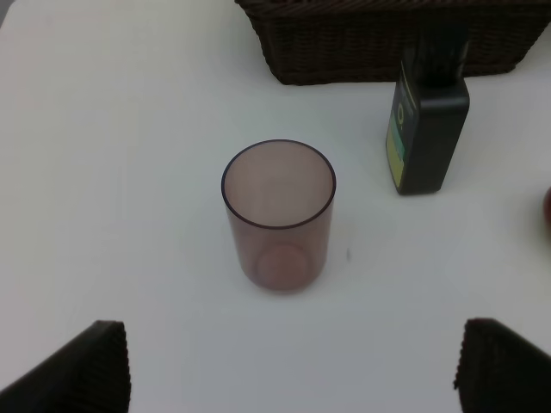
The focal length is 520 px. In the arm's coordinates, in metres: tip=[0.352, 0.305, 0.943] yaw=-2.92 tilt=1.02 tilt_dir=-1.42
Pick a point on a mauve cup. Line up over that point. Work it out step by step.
Mauve cup: pixel (278, 182)
Spot straight below the gripper: below the image
Gap right in the image ≈ 0.016 m
Gap up in the image ≈ 0.176 m
Image right, in the arm's axes = (cos(yaw), sin(yaw)) = (cos(-2.92), sin(-2.92)) = (-0.976, -0.220)
Image up, in the arm's axes = (-sin(yaw), cos(yaw)) = (0.220, -0.976)
Move = gap right × image right + gap up × image up = 0.016 × (-0.976, -0.220) + 0.176 × (0.220, -0.976) = (0.023, -0.175) m
Target = tip + move = (0.352, 0.305) + (0.023, -0.175) = (0.375, 0.130) m
Distance to move = √(0.023² + (-0.175)²) = 0.177 m
Lined up before the move (within 0.02 m)? 0.177 ≥ 0.02, so no
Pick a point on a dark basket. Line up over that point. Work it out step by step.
Dark basket: pixel (316, 42)
Spot straight below the gripper: below the image
Gap right in the image ≈ 0.054 m
Gap up in the image ≈ 0.347 m
Image right, in the arm's axes = (cos(yaw), sin(yaw)) = (cos(-2.92), sin(-2.92)) = (-0.976, -0.220)
Image up, in the arm's axes = (-sin(yaw), cos(yaw)) = (0.220, -0.976)
Move = gap right × image right + gap up × image up = 0.054 × (-0.976, -0.220) + 0.347 × (0.220, -0.976) = (0.024, -0.351) m
Target = tip + move = (0.352, 0.305) + (0.024, -0.351) = (0.376, -0.046) m
Distance to move = √(0.024² + (-0.351)²) = 0.352 m
Lined up before the move (within 0.02 m)? 0.352 ≥ 0.02, so no
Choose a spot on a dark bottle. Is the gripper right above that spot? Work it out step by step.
Dark bottle: pixel (431, 95)
Spot straight below the gripper: below the image
Gap right in the image ≈ 0.116 m
Gap up in the image ≈ 0.221 m
Image right, in the arm's axes = (cos(yaw), sin(yaw)) = (cos(-2.92), sin(-2.92)) = (-0.976, -0.220)
Image up, in the arm's axes = (-sin(yaw), cos(yaw)) = (0.220, -0.976)
Move = gap right × image right + gap up × image up = 0.116 × (-0.976, -0.220) + 0.221 × (0.220, -0.976) = (-0.065, -0.241) m
Target = tip + move = (0.352, 0.305) + (-0.065, -0.241) = (0.287, 0.064) m
Distance to move = √((-0.065)² + (-0.241)²) = 0.250 m
Lined up (within 0.02 m)? 0.250 ≥ 0.02, so no
